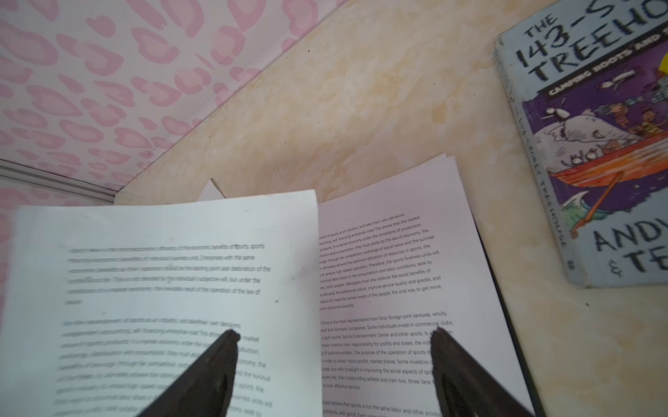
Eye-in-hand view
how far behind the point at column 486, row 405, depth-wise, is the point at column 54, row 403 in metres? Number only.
0.084
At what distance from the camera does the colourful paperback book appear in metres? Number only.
0.150
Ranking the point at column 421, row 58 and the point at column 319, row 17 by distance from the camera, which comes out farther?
point at column 319, row 17
